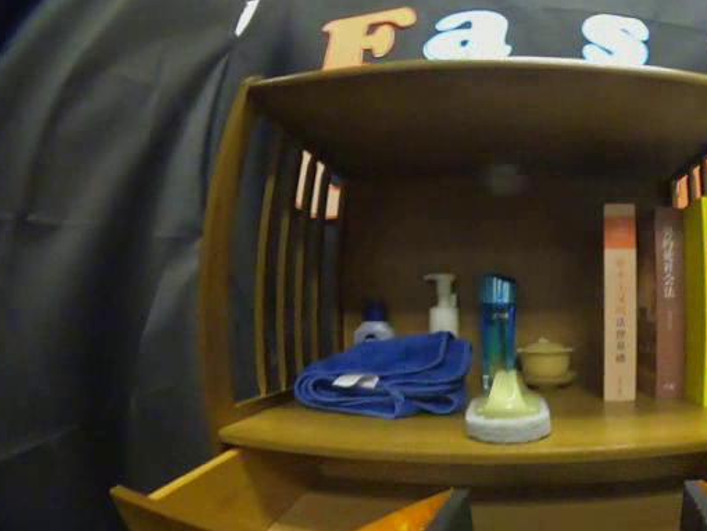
Query: I'm checking: pixel [489, 227] further than 400 mm from the camera?
Result: yep
Query: how far away is pixel [484, 13] from the camera in this shot
I need it in millimetres. A rough figure will do.
Result: 1158
Query: How far does the camera sit from pixel [502, 127]? I need it in millimetres. A rough figure will do.
Result: 526
Query: Pixel [229, 207] and pixel [281, 324]: which of them is farther from the lens?
Result: pixel [281, 324]
